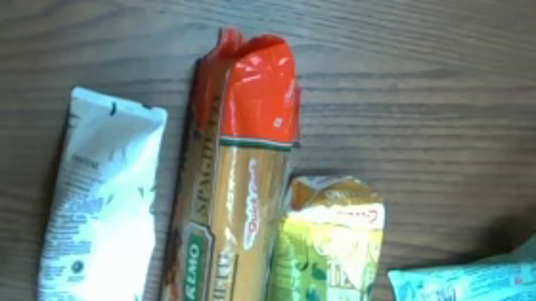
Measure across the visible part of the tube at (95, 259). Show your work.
Real size ≈ 5.9 cm
Endpoints: (42, 250), (146, 269)
Size in the image = sqrt((146 - 42)^2 + (269 - 250)^2) = 106 px
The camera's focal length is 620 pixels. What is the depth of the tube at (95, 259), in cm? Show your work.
Depth = focal length * real size / size in the image = 620 * 5.9 / 106 = 34.5 cm
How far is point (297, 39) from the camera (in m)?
0.421
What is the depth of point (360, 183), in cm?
40.6
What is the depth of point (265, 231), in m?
0.363
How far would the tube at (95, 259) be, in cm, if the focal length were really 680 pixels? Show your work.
Depth = focal length * real size / size in the image = 680 * 5.9 / 106 = 37.8 cm
